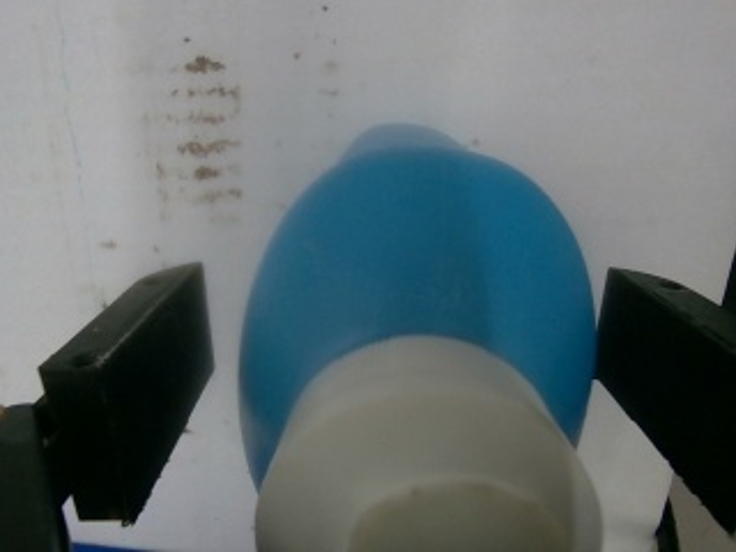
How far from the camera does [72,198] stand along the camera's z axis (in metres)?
0.228

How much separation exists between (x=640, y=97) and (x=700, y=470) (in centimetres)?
18.0

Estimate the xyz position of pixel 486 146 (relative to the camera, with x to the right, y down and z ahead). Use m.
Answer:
(0.051, -0.056, 0.216)

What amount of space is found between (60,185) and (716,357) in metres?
0.252

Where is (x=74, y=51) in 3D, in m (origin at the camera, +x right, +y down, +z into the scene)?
(-0.126, -0.097, 0.210)

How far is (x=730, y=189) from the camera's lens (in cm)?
21.9

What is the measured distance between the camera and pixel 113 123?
0.218 m

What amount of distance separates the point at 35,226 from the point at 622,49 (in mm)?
272

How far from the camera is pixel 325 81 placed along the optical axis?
211mm

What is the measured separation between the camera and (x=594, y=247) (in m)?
0.228

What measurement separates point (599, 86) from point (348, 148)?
0.351 feet

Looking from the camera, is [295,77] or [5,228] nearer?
[295,77]

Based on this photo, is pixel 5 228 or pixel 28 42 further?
pixel 5 228

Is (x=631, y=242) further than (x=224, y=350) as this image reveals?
No

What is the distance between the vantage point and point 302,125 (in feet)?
0.708

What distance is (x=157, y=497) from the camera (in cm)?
27.6

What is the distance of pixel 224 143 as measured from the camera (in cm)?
21.9
